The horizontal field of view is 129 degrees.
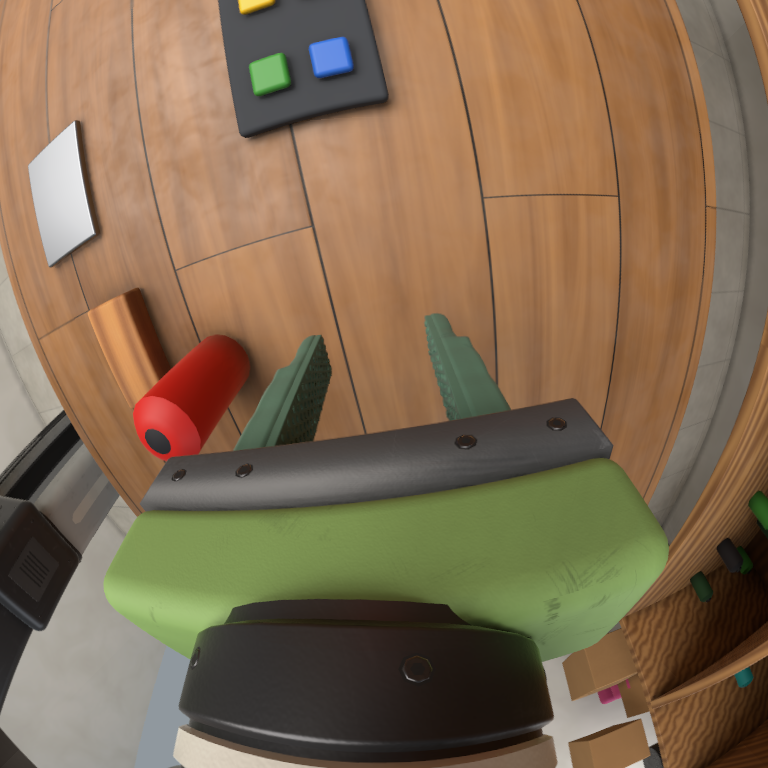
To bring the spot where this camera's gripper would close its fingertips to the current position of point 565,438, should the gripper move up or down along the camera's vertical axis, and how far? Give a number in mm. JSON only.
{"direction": "down", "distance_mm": 33}

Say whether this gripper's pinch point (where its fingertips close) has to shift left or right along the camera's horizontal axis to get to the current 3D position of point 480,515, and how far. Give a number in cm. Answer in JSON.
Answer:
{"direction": "right", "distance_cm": 2.0}

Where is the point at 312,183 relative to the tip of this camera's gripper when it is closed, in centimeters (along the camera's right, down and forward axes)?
(-5.3, -13.8, 5.1)

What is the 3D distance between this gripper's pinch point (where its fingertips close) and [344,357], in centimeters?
13.1

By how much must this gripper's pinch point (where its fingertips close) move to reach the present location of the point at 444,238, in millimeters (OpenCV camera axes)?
(54, -98, 74)

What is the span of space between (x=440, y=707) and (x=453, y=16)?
36.4 cm

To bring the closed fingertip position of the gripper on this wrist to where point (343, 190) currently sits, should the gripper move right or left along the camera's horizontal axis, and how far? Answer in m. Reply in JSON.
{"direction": "left", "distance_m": 0.028}

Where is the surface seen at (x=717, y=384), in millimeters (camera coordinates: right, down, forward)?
(1870, 3, 1253)

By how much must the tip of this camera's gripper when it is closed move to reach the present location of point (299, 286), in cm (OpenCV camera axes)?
(-6.8, -6.2, 9.3)

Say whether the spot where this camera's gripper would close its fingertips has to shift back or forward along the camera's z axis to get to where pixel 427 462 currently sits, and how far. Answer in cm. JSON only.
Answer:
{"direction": "back", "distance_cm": 11.9}

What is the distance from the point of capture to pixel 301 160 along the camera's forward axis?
0.225 meters

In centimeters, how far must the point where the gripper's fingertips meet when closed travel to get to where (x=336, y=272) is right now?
11.9

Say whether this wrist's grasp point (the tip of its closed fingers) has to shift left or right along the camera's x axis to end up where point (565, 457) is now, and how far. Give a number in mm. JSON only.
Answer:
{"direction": "right", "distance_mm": 39}

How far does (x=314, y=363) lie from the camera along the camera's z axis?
0.158 m

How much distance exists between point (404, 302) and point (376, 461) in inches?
9.22

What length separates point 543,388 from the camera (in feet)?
1.077

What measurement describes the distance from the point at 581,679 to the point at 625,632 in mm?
453

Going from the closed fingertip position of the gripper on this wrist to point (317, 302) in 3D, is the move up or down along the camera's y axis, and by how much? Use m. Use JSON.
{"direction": "up", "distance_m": 0.049}

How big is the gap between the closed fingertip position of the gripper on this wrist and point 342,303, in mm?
117

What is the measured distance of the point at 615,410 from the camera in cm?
34.4
